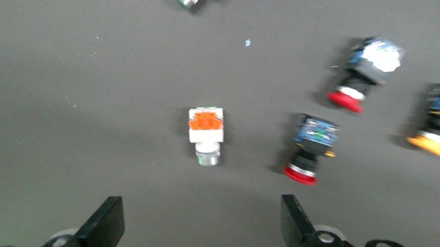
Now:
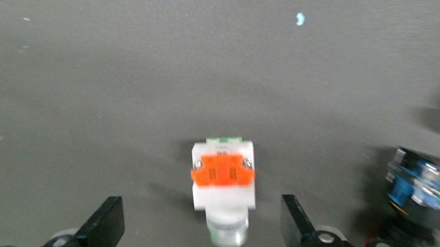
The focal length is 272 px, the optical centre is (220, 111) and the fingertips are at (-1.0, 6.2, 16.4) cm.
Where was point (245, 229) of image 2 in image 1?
[218, 156]
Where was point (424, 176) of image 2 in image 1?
[308, 125]
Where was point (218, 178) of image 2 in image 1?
[203, 126]
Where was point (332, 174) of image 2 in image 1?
[266, 128]
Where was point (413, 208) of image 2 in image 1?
[305, 143]
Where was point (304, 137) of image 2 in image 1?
[251, 107]
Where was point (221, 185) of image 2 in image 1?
[204, 129]
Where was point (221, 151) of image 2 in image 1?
[205, 111]
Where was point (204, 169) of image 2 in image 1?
[196, 120]
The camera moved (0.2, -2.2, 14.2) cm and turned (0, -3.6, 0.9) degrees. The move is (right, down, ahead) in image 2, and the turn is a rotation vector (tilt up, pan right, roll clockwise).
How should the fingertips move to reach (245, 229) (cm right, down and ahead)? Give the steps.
Match in image 1: (218, 156)
Lens distortion: small
Without the rotation = (218, 156) rotated by (0, 3.6, -0.9) degrees = (236, 156)
Shift in y = 156 − 229 = -73 px
Pixels from centre = 156 − 111 = 45 px
Depth = (focal length × move down − pixels from centre × move ahead) ÷ shift = (272 × (-2.2) − 45 × 14.2) ÷ (-73) = (-598.4 − 639) ÷ (-73) = -1237.4 ÷ (-73) = 17.0 cm
Right of the camera = (x − centre x) × depth ÷ focal length = (245 − 220) × 17.0 ÷ 272 = 1.6 cm
Down from the camera = (y − centre y) × depth ÷ focal length = (229 − 111) × 17.0 ÷ 272 = 7.4 cm
From the fingertips = (right, down, depth) − fingertips = (1.6, 7.4, 17.0) − (-1.0, 6.2, 16.4) = (2.6, 1.2, 0.6) cm
Is that point where the fingertips would close? maybe
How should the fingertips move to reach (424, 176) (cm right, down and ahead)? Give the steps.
Match in image 1: (308, 125)
Lens distortion: small
Without the rotation = (308, 125) rotated by (0, 3.6, -0.9) degrees = (328, 124)
Shift in x = 328 − 424 = -96 px
Pixels from centre = 328 − 220 = 108 px
Depth = (focal length × move right − pixels from centre × move ahead) ÷ shift = (272 × 0.2 − 108 × 14.2) ÷ (-96) = (54.4 − 1533.6) ÷ (-96) = -1479.2 ÷ (-96) = 15.4 cm
Right of the camera ≈ 11.8 cm
Down from the camera ≈ 3.7 cm
From the fingertips = (right, down, depth) − fingertips = (11.8, 3.7, 15.4) − (-1.0, 6.2, 16.4) = (12.8, -2.5, -1.0) cm
Is that point where the fingertips would close? no
